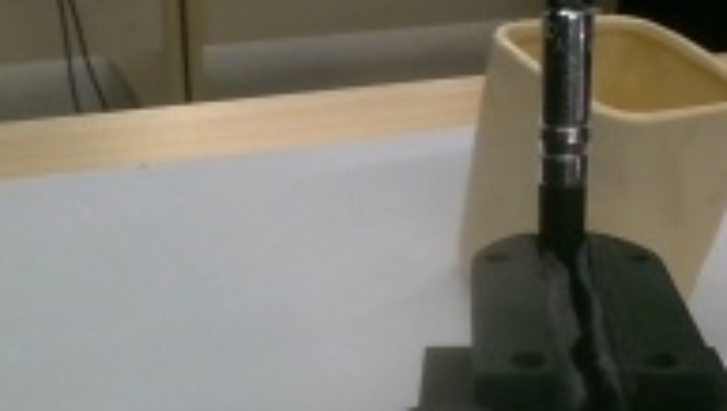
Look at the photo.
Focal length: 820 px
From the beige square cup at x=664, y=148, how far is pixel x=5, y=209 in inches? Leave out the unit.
10.7
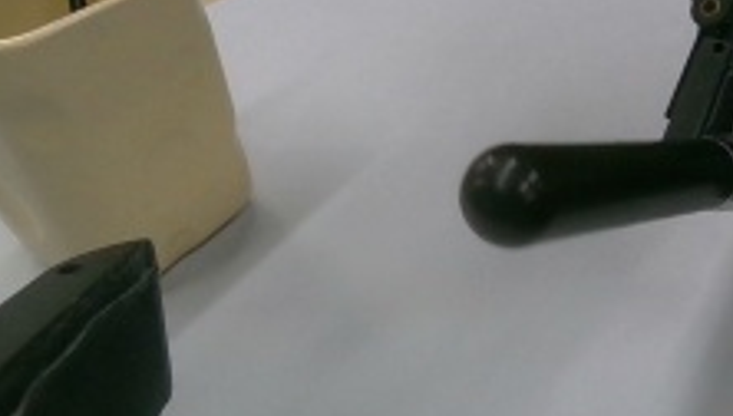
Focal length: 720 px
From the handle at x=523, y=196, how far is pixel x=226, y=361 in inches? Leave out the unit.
6.8
